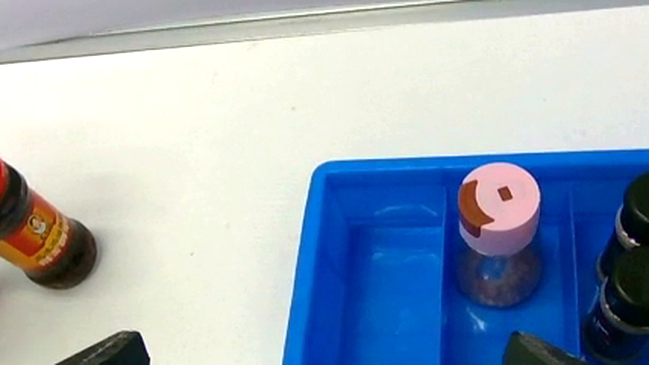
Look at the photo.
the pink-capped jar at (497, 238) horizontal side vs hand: right
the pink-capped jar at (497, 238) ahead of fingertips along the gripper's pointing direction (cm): 15.5
